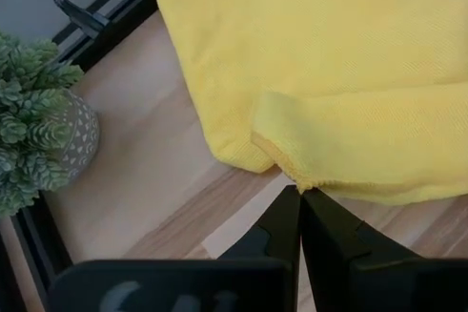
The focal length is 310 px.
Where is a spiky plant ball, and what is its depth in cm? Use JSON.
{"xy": [16, 82], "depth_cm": 20.5}
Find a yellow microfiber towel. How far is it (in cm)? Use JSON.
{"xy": [378, 77], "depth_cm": 22.8}
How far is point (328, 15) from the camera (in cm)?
24.9
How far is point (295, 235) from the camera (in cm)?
6.9
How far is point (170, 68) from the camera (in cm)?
29.9
